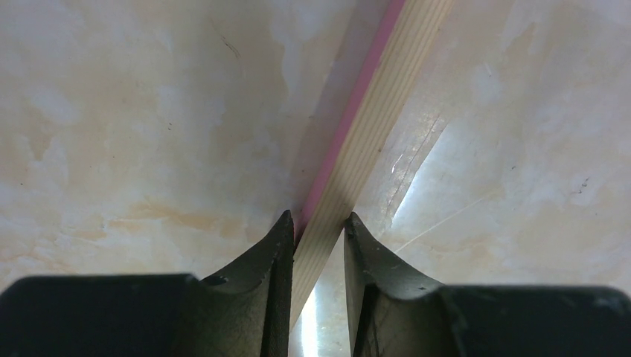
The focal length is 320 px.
I need to know which is nearer the camera, point x=413, y=94 or point x=244, y=218. Answer: point x=413, y=94
How far does the camera sit from point x=334, y=188, in cm? Answer: 13.1 centimeters
Quick one: depth of point x=367, y=52, in cm? Answer: 12.4 centimeters
Now find how far point x=334, y=188 is from point x=367, y=52. (in cm) Answer: 5.5 centimeters
Tell me the distance between the camera and point x=207, y=123. (in cm) Answer: 13.3 centimeters
distance camera point x=266, y=141
(in cm) Answer: 13.8 centimeters
Quick one: depth of point x=28, y=79, in cm? Answer: 12.1 centimeters
